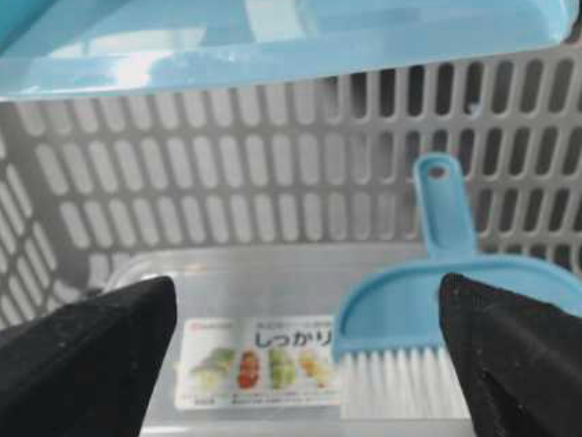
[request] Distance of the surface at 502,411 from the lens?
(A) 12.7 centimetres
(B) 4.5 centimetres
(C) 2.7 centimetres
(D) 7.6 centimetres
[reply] A
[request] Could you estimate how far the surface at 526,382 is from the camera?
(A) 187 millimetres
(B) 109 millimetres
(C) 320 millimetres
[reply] B
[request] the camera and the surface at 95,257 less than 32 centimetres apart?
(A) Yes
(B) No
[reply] B
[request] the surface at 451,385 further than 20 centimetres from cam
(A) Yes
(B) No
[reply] A
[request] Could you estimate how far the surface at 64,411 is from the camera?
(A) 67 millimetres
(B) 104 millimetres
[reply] B
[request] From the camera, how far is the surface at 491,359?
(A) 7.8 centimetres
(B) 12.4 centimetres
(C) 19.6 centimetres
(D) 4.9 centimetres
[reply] B
